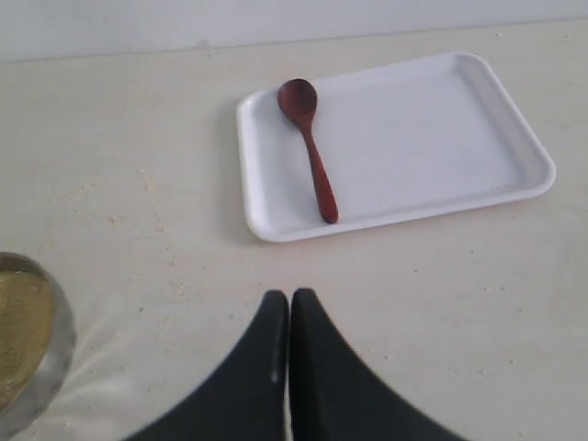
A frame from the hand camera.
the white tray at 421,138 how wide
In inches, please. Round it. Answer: It measures about 10 inches.
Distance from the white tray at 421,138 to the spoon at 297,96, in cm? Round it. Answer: Around 13 centimetres.
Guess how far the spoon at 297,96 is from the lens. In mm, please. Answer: Roughly 471 millimetres from the viewpoint.
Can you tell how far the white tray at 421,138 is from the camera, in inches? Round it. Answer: It's roughly 17 inches from the lens.
